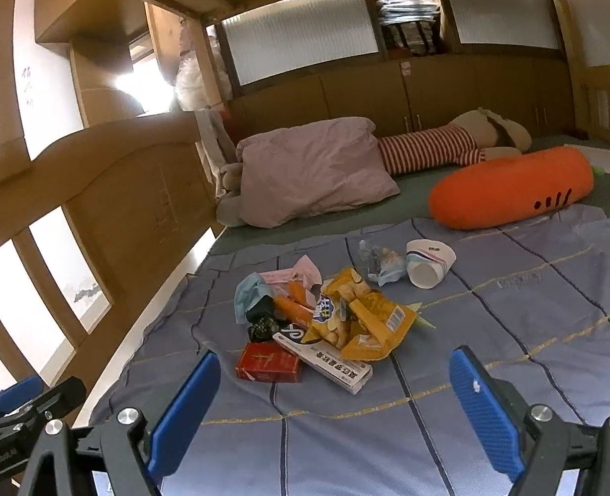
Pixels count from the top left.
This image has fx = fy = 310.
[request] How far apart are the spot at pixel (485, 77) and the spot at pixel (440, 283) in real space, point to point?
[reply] Approximately 132.4 centimeters
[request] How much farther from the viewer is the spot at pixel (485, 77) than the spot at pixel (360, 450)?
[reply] Approximately 89.7 centimeters
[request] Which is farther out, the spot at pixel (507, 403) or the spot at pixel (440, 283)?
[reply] The spot at pixel (440, 283)
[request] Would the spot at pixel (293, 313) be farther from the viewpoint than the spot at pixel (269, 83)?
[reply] No
